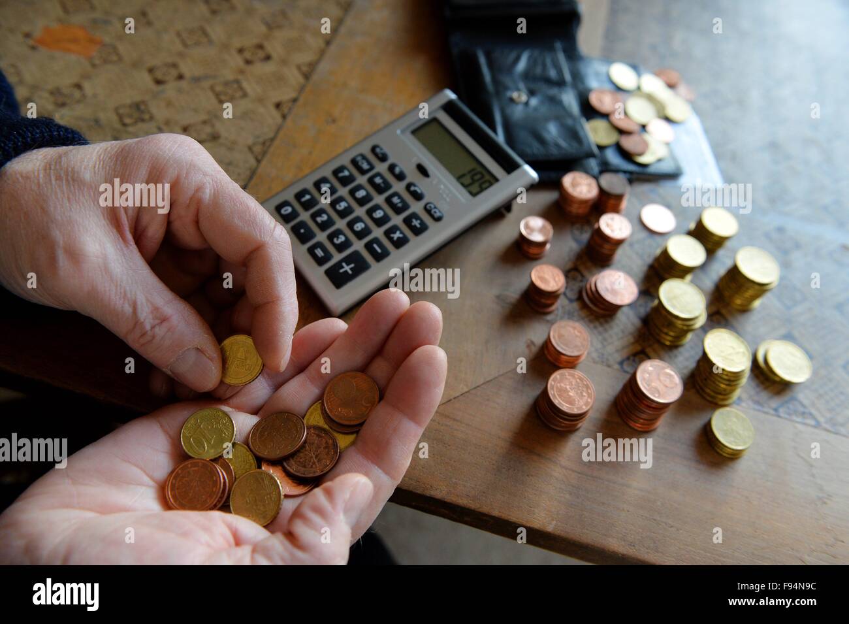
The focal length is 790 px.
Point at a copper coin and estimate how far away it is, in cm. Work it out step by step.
Location: (313, 455)
Opposite edges: (293, 476), (333, 434)
Apparent span = sqrt((333 - 293)**2 + (476 - 434)**2) = 58 px
Actual span ~ 2.1 cm
Depth = focal length * actual span / apparent span = 790 * 2.1 / 58 = 28.6 cm
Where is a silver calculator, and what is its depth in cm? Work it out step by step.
Location: (395, 198)
Opposite edges: (296, 260), (497, 138)
Apparent span = sqrt((497 - 296)**2 + (260 - 138)**2) = 235 px
Actual span ~ 10.5 cm
Depth = focal length * actual span / apparent span = 790 * 10.5 / 235 = 35.3 cm
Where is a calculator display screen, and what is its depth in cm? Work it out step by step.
Location: (454, 157)
Opposite edges: (421, 125), (486, 189)
Apparent span = sqrt((486 - 421)**2 + (189 - 125)**2) = 91 px
Actual span ~ 4.2 cm
Depth = focal length * actual span / apparent span = 790 * 4.2 / 91 = 36.5 cm
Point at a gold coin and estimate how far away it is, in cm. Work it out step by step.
Location: (207, 433)
Opposite edges: (183, 449), (232, 419)
Apparent span = sqrt((232 - 183)**2 + (449 - 419)**2) = 57 px
Actual span ~ 2.1 cm
Depth = focal length * actual span / apparent span = 790 * 2.1 / 57 = 29.1 cm
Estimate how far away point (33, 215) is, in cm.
27.6
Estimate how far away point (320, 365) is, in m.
0.315
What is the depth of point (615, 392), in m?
0.325
